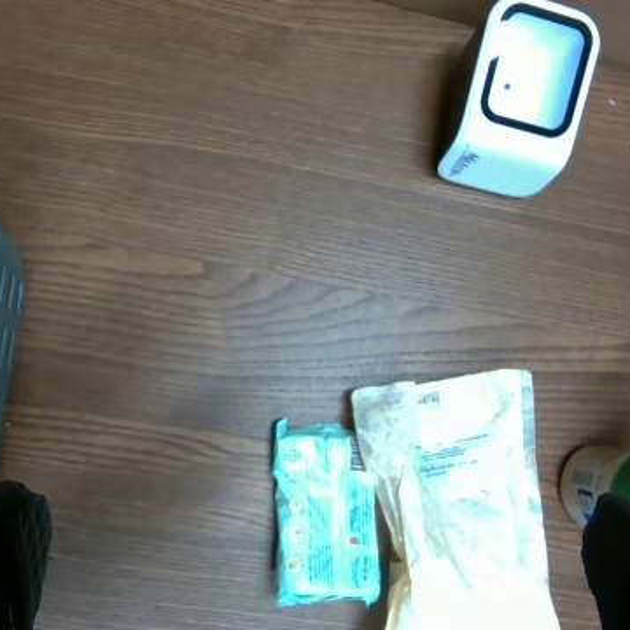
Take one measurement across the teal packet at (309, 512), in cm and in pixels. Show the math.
Physical span: about 6.7 cm
Endpoints: (276, 514), (372, 511)
Apparent span = sqrt((372 - 276)^2 + (514 - 511)^2) = 96 px
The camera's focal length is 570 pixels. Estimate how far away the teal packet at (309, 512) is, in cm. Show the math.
Distance from the camera = focal length * physical span / apparent span = 570 * 6.7 / 96 = 39.8 cm
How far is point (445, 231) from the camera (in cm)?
46.8
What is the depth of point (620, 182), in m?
0.50
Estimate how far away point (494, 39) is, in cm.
41.0
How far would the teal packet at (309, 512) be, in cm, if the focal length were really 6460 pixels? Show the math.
Distance from the camera = focal length * physical span / apparent span = 6460 * 6.7 / 96 = 450.9 cm
